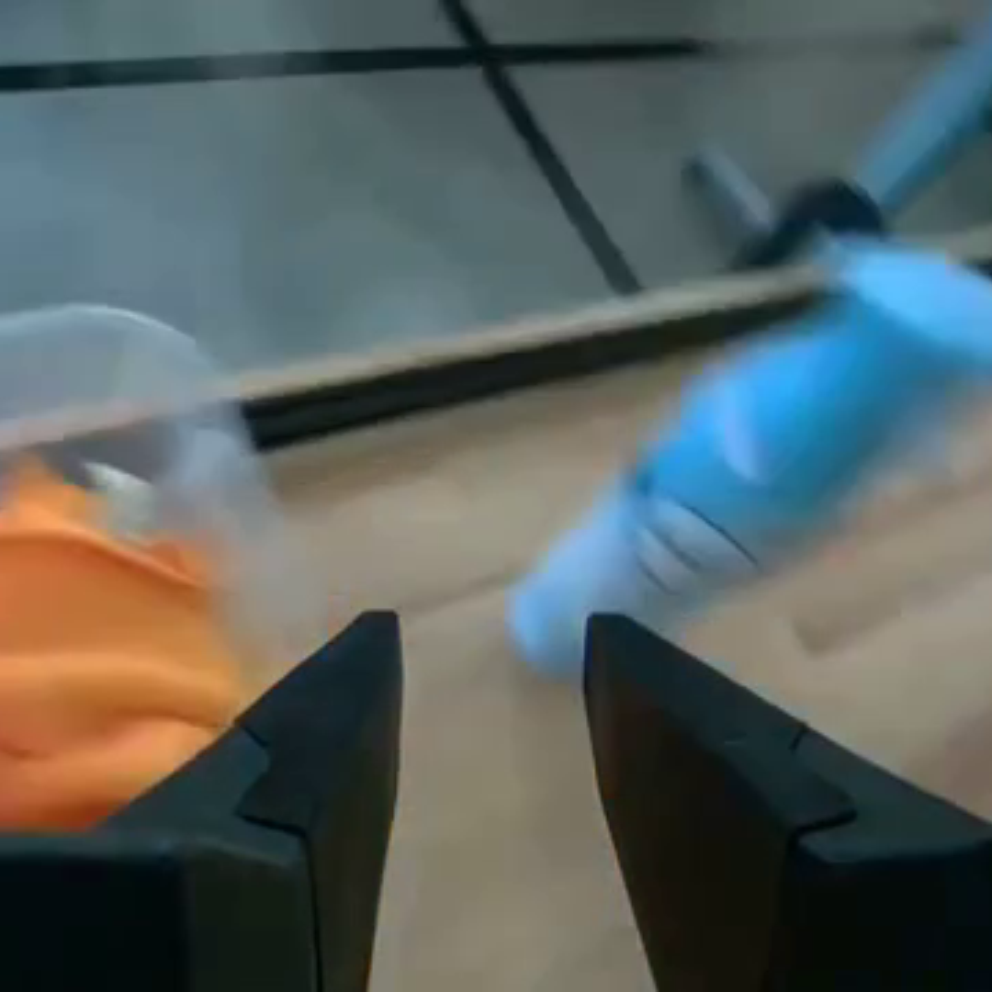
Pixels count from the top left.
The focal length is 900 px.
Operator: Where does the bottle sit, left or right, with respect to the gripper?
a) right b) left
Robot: a
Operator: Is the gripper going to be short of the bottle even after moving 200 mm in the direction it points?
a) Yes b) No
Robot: b
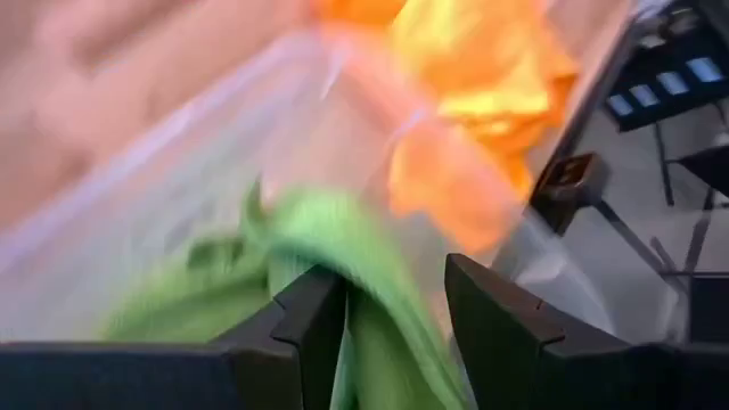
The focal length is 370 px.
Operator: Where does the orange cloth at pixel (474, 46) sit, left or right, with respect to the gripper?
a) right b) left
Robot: a
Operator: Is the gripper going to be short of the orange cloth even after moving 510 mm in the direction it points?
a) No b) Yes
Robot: a
